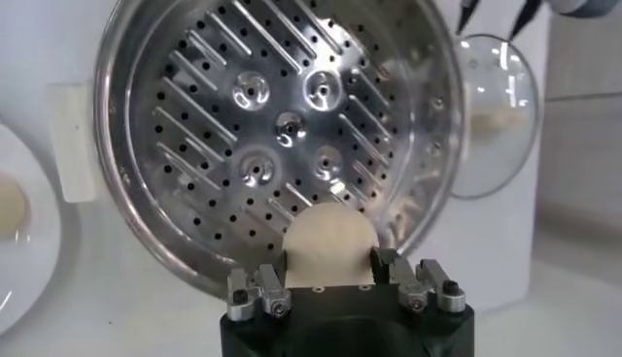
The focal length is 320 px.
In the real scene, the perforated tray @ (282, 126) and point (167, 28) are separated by 12.5 cm, point to point.
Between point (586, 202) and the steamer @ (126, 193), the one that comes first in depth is the steamer @ (126, 193).
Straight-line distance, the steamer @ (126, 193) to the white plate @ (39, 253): 26.2 cm.
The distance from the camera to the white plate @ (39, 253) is 37.7 cm.
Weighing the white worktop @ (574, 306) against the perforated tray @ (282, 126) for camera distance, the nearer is the perforated tray.
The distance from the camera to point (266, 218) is 32.3 cm.
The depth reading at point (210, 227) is 30.4 cm.
